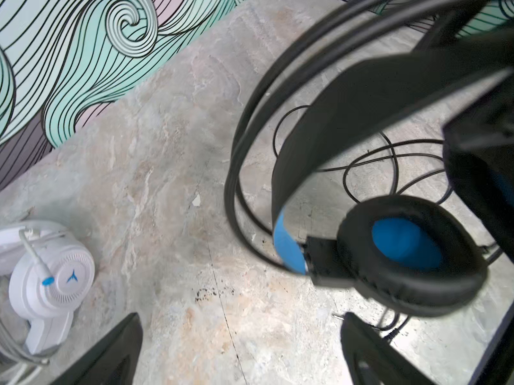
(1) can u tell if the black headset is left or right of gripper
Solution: right
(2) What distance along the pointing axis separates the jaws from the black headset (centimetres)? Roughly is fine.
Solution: 6
